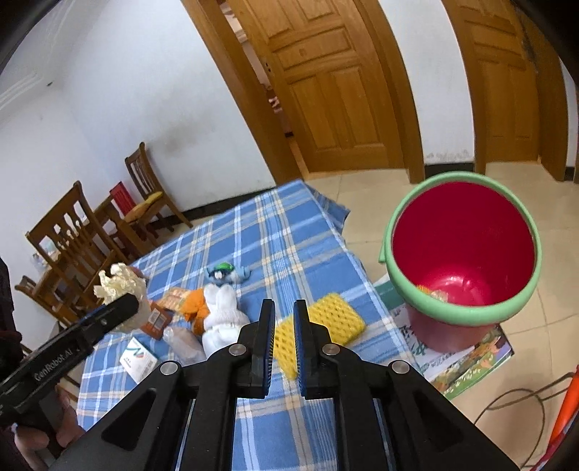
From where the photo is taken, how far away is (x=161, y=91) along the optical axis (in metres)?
1.131

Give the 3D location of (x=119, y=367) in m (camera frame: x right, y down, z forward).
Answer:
(-0.269, 0.196, 0.253)

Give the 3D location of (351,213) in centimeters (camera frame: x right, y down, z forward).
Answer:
(37.8, -19.4, 121.6)

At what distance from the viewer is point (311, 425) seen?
0.450 feet

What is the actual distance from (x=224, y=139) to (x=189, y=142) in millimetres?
316

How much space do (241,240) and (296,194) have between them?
14.1 cm

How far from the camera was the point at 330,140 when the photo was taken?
146.5 centimetres

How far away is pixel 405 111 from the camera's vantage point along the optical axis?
0.889 metres

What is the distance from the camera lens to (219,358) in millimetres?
69

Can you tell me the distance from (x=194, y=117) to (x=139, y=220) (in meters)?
0.881

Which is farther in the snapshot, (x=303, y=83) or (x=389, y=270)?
(x=303, y=83)

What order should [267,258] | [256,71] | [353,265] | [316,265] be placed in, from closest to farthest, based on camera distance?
[353,265] → [316,265] → [267,258] → [256,71]

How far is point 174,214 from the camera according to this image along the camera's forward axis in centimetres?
199.9

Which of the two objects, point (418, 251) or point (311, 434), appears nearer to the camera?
point (311, 434)

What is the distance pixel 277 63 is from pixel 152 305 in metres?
1.617

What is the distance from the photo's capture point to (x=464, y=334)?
226mm

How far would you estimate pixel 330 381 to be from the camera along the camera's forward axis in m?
0.064
